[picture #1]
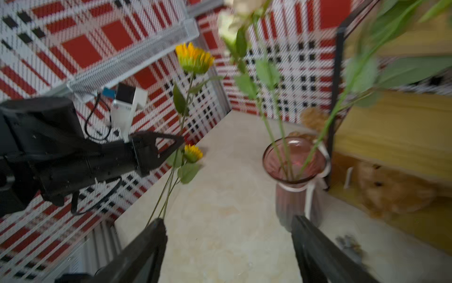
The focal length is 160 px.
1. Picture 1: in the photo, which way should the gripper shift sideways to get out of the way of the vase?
Left.
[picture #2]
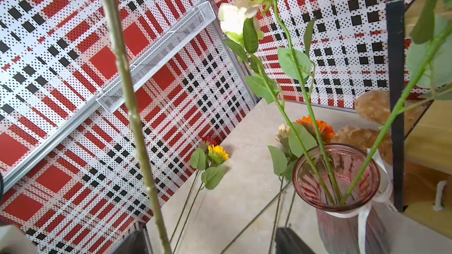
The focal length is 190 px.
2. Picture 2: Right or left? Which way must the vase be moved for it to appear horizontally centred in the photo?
Left.
